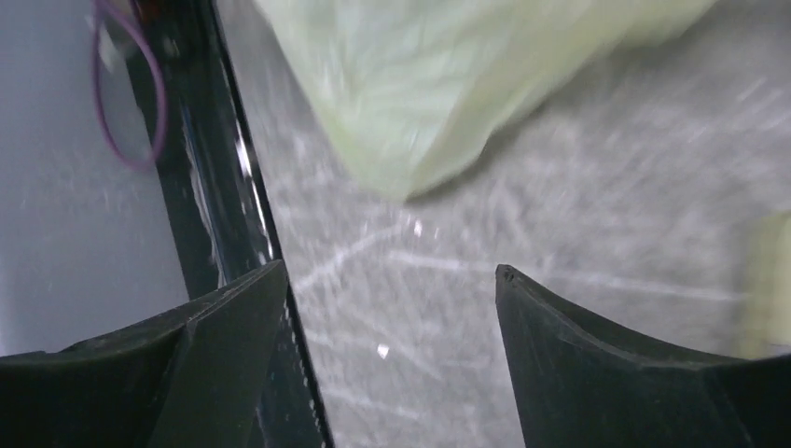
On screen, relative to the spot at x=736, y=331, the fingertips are higher.
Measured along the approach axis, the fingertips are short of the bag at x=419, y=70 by 5in.
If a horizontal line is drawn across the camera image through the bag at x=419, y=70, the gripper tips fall below it.
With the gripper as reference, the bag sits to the right.
